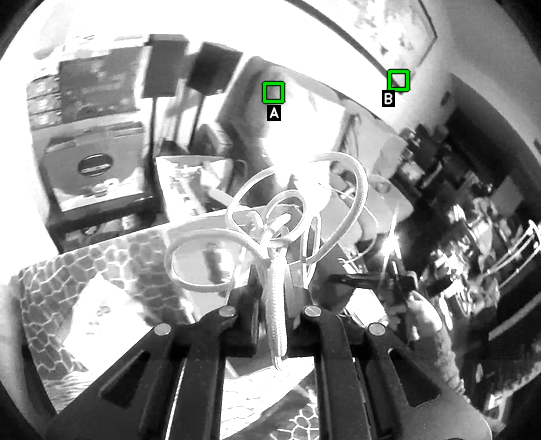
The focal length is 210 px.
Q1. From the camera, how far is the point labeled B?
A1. ~1428 millimetres

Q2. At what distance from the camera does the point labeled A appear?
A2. ~872 millimetres

